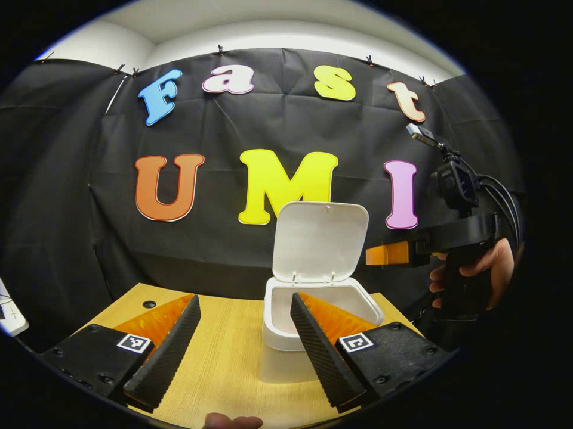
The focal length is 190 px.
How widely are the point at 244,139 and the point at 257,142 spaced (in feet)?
0.155

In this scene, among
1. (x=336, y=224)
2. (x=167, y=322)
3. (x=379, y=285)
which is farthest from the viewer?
(x=379, y=285)

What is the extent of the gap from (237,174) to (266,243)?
0.291 metres

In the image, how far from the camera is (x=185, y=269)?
0.620m

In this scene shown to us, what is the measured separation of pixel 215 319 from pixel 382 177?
0.828 m

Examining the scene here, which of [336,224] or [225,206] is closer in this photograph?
[336,224]

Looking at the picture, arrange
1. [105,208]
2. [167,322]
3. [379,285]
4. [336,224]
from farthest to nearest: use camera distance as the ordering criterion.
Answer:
1. [379,285]
2. [105,208]
3. [336,224]
4. [167,322]

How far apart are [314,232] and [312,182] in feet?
1.109

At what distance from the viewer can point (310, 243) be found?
0.365 meters

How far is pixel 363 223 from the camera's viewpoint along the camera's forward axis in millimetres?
362

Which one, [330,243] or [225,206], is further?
[225,206]

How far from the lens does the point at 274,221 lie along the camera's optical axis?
657mm

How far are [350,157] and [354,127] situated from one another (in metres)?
0.157

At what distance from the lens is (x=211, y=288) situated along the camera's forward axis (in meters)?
0.650

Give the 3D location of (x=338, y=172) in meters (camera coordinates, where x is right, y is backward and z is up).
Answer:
(0.191, -0.654, 0.168)

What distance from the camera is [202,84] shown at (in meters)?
0.541

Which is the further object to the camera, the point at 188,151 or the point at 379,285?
the point at 379,285

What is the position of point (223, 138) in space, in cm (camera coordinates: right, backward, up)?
(-20.9, -59.4, 30.6)

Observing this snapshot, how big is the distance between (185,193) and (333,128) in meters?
0.610

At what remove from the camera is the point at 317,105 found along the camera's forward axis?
630 millimetres

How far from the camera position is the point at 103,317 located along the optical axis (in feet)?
0.989

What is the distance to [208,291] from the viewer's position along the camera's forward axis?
0.650 meters

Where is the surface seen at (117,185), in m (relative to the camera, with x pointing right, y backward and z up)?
(-0.643, -0.519, 0.140)
